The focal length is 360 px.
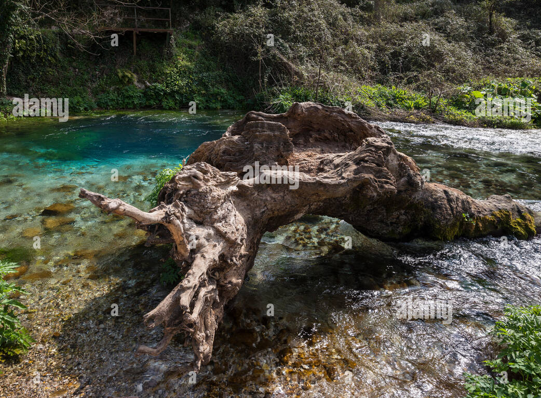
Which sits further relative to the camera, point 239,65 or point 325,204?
point 239,65

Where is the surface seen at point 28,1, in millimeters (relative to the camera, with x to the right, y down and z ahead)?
(-10676, -8718, 15904)

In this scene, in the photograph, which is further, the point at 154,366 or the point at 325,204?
the point at 325,204

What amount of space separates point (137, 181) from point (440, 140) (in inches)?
384

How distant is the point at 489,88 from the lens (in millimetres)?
16243

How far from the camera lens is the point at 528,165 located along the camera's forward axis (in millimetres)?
9850

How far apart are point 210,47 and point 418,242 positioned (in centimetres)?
1898

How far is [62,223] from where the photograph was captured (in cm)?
603

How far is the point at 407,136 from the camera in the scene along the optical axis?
12582 millimetres

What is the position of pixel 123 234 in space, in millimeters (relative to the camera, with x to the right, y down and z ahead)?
(-2331, 568, 5706)

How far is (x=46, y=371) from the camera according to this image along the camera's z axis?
10.1 feet

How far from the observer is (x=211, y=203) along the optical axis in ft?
11.5

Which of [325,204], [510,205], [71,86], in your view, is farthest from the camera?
[71,86]

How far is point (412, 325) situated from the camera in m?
3.88

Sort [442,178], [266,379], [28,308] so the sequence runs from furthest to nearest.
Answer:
[442,178], [28,308], [266,379]

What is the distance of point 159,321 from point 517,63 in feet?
74.8

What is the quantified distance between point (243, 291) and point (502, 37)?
25.1m

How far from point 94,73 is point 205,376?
776 inches

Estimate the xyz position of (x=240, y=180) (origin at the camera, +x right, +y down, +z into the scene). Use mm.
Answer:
(-342, -210, 4056)

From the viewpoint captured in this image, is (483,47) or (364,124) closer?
(364,124)

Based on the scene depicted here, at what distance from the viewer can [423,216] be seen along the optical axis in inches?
219

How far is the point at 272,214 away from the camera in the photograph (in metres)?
4.37

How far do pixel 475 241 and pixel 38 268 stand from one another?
641cm
